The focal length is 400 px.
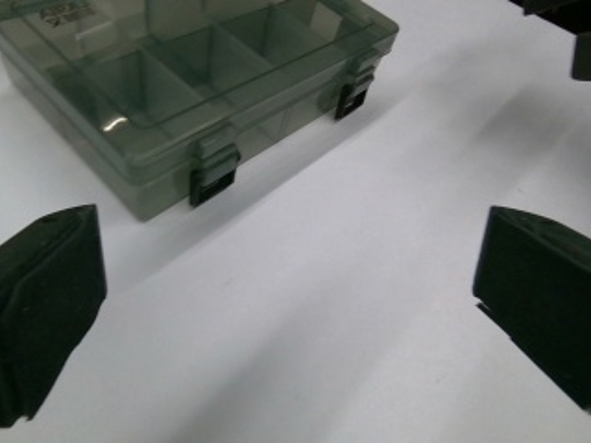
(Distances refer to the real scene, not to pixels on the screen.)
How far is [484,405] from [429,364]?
28mm

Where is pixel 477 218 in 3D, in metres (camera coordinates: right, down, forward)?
(0.107, -0.002, 0.247)

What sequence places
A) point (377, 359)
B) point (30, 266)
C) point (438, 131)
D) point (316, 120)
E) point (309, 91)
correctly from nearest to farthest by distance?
point (30, 266) < point (377, 359) < point (309, 91) < point (316, 120) < point (438, 131)

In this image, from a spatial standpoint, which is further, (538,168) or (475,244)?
(538,168)

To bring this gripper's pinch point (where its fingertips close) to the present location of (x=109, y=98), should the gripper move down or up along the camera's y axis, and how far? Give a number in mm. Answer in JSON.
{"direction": "up", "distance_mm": 54}

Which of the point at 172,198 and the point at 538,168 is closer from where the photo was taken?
the point at 172,198

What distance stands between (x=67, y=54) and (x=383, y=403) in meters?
0.21

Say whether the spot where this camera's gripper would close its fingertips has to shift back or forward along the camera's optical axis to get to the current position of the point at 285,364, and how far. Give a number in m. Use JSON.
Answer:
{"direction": "forward", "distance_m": 0.055}

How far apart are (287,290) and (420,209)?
10.0 cm

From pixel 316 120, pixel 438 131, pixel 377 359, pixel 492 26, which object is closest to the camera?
pixel 377 359

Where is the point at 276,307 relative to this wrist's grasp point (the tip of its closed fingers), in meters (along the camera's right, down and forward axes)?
(-0.010, 0.037, 0.068)

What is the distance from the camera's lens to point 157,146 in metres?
0.15

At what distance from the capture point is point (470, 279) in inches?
8.59

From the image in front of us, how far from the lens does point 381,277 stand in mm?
204

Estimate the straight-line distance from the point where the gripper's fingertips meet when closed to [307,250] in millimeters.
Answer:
91

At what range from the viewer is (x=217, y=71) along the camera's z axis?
240 mm

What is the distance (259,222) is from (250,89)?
2.55 inches

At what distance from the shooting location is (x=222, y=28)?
0.23 meters

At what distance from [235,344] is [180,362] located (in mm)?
23

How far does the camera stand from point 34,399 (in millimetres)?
62

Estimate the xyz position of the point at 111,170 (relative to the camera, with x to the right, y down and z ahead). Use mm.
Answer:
(-83, -23, 175)

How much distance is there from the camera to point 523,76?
36.6 centimetres

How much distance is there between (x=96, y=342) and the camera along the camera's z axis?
15.1cm

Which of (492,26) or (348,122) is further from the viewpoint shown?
(492,26)

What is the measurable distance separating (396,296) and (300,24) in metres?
0.17

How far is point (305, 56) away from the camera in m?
0.21

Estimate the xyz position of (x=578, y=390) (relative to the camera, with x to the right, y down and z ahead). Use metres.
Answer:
(0.049, 0.029, 0.073)
